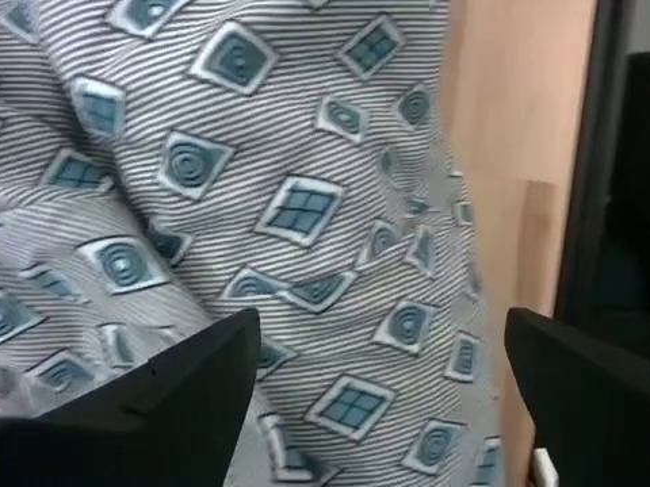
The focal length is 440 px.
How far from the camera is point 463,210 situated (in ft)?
0.578

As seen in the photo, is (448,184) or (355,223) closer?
(355,223)

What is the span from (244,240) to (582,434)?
9.1cm

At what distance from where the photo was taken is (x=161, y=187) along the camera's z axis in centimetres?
12.0

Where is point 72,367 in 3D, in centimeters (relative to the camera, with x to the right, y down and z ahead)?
(-8.5, 4.2, 15.0)

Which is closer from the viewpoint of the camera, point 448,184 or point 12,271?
point 12,271

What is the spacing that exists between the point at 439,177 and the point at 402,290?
0.221ft

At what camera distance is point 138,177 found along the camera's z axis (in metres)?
0.123

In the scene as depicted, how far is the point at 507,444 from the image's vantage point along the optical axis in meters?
0.215

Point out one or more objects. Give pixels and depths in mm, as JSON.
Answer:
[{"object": "grey patterned cloth", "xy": [248, 203], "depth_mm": 119}]

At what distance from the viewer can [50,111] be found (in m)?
0.134

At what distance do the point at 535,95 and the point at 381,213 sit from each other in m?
0.128

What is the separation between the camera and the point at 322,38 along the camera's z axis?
4.64 inches

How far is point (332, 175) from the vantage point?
0.397 ft

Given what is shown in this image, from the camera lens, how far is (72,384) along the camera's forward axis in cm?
15.4

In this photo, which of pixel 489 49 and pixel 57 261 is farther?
pixel 489 49

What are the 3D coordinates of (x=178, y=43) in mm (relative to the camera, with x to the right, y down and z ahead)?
(-35, -47, 105)

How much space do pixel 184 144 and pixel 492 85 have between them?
152 mm
